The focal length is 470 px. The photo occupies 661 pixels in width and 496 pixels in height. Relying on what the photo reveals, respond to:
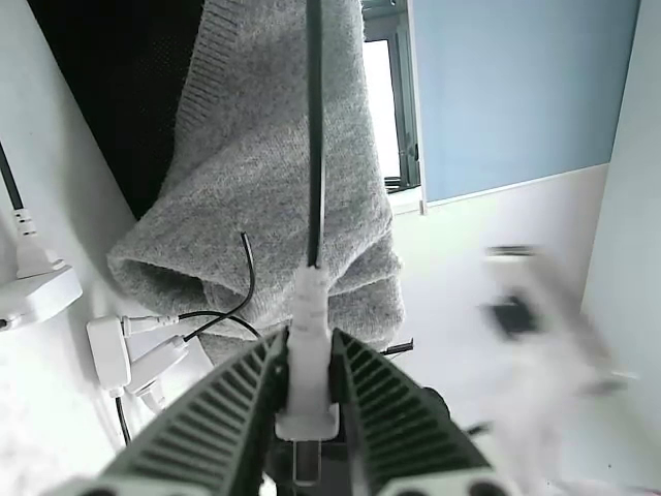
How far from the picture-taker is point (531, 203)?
1.967 metres

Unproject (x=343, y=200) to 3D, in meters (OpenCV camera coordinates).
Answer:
(0.016, -0.030, 0.340)

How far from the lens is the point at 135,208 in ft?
1.256

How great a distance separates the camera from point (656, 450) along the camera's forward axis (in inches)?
82.97

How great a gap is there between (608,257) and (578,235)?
14.9 centimetres

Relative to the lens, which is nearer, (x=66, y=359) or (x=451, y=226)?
(x=66, y=359)

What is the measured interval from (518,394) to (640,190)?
47.80 inches

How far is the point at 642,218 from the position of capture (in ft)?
5.873

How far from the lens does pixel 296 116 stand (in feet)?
1.046

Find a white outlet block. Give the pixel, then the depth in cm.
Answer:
(108, 350), 29.0 cm

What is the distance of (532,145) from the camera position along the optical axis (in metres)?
1.795

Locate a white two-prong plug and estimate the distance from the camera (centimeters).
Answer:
[305,295], 12.2 centimeters

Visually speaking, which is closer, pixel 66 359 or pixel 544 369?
pixel 66 359

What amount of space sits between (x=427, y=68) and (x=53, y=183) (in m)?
1.513

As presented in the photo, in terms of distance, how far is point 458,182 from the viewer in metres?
1.869

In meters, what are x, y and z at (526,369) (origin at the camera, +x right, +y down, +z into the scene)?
(1.078, 0.670, 2.472)

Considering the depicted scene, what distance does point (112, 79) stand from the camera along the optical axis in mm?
335

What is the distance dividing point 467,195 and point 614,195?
0.577m

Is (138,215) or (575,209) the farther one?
(575,209)
